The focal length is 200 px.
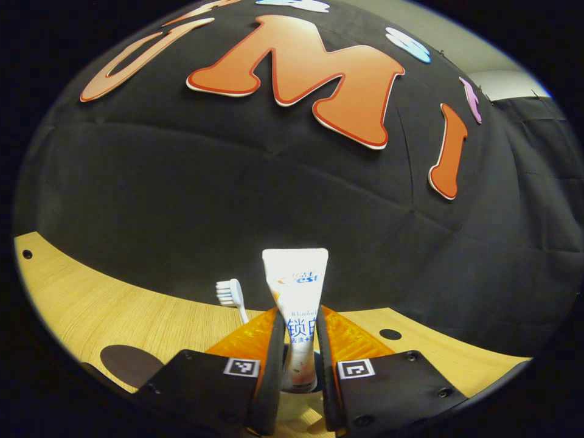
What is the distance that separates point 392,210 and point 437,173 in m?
0.163

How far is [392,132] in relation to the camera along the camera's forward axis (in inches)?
12.50

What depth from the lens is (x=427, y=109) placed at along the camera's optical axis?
1.038 ft

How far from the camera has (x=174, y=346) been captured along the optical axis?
0.654ft

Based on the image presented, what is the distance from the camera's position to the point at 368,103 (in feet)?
0.937

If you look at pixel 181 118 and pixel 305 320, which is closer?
pixel 305 320

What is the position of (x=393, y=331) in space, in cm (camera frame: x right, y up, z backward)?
(24.2, -31.2, -35.0)

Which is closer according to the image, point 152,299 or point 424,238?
point 152,299

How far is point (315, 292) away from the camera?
0.390 ft

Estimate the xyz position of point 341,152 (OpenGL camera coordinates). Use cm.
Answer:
(8.4, 13.1, -31.1)

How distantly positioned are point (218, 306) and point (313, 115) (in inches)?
18.15

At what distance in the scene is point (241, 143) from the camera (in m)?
0.272

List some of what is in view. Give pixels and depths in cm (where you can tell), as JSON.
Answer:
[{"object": "dark round coaster", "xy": [128, 364]}, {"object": "white toothpaste tube", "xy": [295, 286], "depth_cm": 11.9}]

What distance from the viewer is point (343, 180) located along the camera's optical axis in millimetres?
327

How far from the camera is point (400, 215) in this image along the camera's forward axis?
0.382 meters

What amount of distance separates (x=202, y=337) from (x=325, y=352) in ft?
0.943

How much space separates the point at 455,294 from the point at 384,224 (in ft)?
1.281

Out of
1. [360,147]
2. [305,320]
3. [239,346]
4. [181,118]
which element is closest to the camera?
[239,346]
